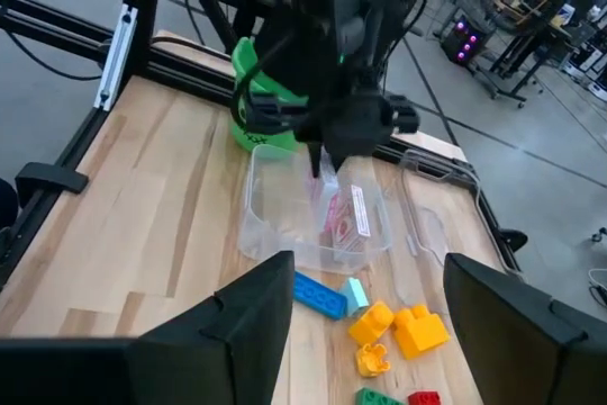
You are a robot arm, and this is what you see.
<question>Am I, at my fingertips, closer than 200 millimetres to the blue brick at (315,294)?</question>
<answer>No</answer>
